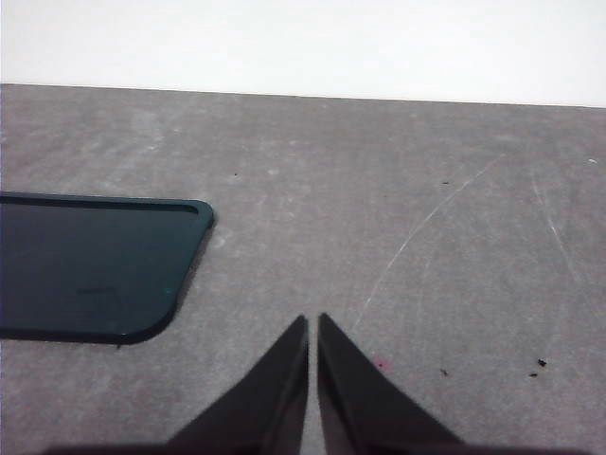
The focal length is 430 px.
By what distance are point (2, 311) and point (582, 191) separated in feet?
1.720

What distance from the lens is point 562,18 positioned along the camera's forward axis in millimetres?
618

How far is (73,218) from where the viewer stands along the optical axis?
369 millimetres

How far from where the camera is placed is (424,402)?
235 millimetres

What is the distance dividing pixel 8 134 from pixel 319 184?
0.396 meters

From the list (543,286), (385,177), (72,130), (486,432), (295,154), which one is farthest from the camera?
(72,130)

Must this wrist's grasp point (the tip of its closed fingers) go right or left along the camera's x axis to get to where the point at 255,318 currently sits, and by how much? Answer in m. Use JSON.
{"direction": "left", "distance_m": 0.038}

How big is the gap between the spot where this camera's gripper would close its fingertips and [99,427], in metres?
0.159

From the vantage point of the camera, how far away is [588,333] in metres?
0.282

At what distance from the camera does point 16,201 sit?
15.34 inches

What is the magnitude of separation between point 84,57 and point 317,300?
1.987 feet

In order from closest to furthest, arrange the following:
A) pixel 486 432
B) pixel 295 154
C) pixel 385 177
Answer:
pixel 486 432, pixel 385 177, pixel 295 154

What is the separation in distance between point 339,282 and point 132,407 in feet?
0.515

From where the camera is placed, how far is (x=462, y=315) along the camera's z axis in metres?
0.292

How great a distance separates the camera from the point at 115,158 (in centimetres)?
47.9

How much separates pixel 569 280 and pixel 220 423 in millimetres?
334

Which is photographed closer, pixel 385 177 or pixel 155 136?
pixel 385 177

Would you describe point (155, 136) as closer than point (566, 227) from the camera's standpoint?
No

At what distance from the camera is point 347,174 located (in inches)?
18.43

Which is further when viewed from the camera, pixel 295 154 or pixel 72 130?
pixel 72 130

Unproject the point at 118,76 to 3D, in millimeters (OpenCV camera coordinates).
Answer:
(-306, -239, 685)

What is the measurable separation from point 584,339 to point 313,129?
0.403 m

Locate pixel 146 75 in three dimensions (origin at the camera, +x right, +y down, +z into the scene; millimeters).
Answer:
(-262, -240, 684)

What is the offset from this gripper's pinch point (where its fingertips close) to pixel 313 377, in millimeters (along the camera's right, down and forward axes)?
(1, 57, 122)

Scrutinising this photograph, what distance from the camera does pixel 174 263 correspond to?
32.3cm

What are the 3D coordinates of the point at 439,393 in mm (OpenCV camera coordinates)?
(72, 94, 240)

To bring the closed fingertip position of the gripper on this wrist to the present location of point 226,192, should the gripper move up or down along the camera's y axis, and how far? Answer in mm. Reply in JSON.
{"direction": "up", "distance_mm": 63}
